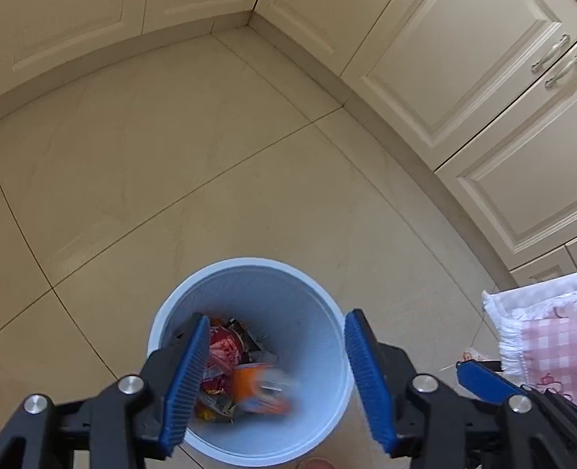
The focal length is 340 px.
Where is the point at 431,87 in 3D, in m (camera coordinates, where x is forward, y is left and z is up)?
(0.778, -0.387, 0.392)

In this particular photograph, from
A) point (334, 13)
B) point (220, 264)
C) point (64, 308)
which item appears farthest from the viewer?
point (334, 13)

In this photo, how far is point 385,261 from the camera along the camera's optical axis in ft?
2.69

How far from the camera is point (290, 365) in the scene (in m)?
0.52

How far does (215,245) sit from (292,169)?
0.958ft

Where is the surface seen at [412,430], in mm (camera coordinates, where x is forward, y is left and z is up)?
(63, -28, -44)

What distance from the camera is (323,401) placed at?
395 mm

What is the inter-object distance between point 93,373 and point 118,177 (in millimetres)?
403

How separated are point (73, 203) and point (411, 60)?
0.89 m

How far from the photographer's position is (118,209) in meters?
0.62

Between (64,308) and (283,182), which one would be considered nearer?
(64,308)

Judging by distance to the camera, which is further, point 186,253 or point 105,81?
point 105,81

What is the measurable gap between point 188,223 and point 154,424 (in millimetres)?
632

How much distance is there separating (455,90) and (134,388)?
0.92 meters

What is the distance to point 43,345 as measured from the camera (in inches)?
17.94

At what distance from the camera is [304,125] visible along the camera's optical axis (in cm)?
92.0

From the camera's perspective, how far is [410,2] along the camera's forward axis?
665 mm

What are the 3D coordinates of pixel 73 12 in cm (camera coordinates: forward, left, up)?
(51.1, 47.7, 50.2)

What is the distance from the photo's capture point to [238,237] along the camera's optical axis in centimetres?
69.7

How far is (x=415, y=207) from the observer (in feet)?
3.12

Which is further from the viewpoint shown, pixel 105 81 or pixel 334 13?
pixel 334 13

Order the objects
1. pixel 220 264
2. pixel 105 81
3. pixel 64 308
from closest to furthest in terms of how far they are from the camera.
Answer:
pixel 220 264 < pixel 64 308 < pixel 105 81

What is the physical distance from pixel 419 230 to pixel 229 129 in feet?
1.94
